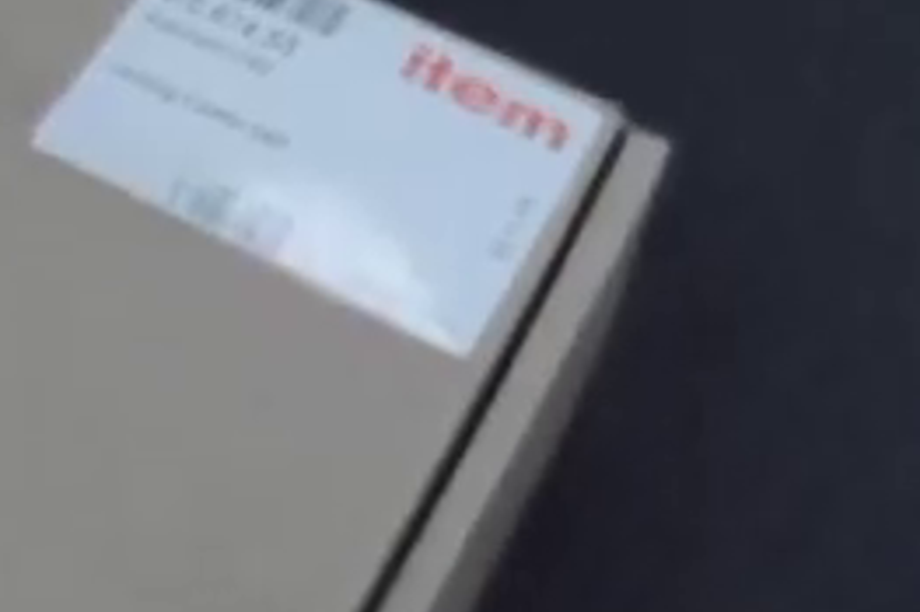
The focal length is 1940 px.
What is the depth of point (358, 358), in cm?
25.2
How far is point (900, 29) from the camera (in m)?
0.380
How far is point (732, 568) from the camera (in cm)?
34.1
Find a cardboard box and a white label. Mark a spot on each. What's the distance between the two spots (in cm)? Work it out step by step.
Cardboard box: pixel (43, 319), depth ≈ 25.6 cm
White label: pixel (278, 110), depth ≈ 26.7 cm
Difference in the image plane ≈ 4.3 cm
Depth difference = 26.7 - 25.6 = 1.1 cm
Total distance = sqrt(difference in the image plane^2 + depth difference^2) = sqrt(4.3^2 + 1.1^2) = 4.4 cm
